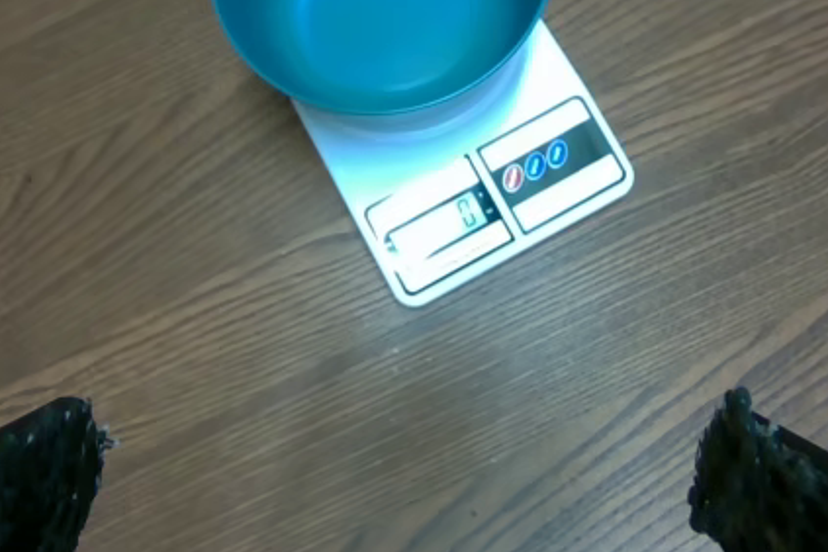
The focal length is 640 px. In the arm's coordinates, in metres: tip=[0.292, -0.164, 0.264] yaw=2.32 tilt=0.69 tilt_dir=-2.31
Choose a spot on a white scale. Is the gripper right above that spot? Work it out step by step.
White scale: at (474, 173)
Where the gripper would land: (436, 382)
Gap right in the picture ≈ 0.021 m
Gap up in the picture ≈ 0.115 m
Picture right, in the arm's axes = (cos(yaw), sin(yaw)) = (cos(2.32), sin(2.32)) = (-0.681, 0.732)
Picture up, in the arm's axes = (-sin(yaw), cos(yaw)) = (-0.732, -0.681)
Move = gap right × picture right + gap up × picture up = 0.021 × (-0.681, 0.732) + 0.115 × (-0.732, -0.681) = (-0.098, -0.063) m
New position = tip + move = (0.292, -0.164) + (-0.098, -0.063) = (0.194, -0.227) m
Distance to move = √((-0.098)² + (-0.063)²) = 0.117 m
Lined up (within 0.02 m)? 0.117 ≥ 0.02, so no
